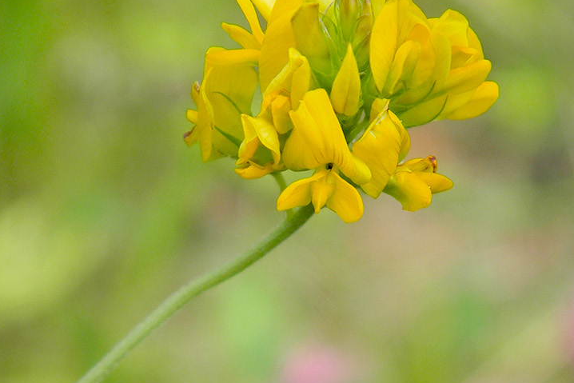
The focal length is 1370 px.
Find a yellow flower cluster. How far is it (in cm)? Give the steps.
Location: (336, 89)
Edges: (189, 110), (488, 72)
Size in the image = √((488 − 189)² + (110 − 72)²) = 301 px
Actual size ≈ 2.2 cm
Distance = focal length × actual size ÷ size in the image = 1370 × 2.2 ÷ 301 = 10.0 cm
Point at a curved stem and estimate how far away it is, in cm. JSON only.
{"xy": [134, 341], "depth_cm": 9.4}
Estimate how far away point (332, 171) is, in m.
0.098
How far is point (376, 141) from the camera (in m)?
0.099
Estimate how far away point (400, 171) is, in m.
0.100
